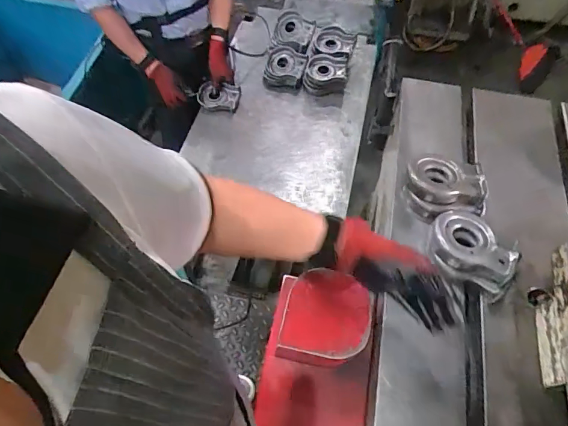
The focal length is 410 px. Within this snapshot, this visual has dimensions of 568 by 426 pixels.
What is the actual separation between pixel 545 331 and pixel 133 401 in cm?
57.1

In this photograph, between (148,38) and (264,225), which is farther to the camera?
(148,38)

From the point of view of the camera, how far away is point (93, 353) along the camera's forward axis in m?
0.21

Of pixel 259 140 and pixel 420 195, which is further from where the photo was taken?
pixel 259 140

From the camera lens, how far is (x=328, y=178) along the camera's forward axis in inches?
46.26

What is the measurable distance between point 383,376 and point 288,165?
0.74 meters

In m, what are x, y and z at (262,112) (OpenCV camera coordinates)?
(-0.066, -0.303, 1.236)

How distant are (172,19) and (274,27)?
1.145 ft

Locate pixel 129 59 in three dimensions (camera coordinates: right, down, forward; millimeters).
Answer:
(-478, -476, 1273)

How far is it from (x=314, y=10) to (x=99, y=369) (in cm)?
283.8

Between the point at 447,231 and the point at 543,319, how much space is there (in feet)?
0.58

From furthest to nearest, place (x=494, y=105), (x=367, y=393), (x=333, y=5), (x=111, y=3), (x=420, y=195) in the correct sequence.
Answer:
(x=333, y=5)
(x=111, y=3)
(x=494, y=105)
(x=420, y=195)
(x=367, y=393)

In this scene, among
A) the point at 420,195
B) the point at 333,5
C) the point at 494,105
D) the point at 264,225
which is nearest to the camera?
the point at 264,225

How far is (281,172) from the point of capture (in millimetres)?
1189

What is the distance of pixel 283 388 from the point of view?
1.954 feet

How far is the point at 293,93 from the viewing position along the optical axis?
1.38m

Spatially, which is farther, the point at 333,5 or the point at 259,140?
the point at 333,5

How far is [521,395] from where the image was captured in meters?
0.56

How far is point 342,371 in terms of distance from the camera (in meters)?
0.58

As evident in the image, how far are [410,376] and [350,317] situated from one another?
4.24 inches

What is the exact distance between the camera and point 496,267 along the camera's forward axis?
23.27 inches

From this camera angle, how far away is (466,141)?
92.1 cm

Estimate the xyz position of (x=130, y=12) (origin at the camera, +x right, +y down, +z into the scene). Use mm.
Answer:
(-435, -571, 1169)
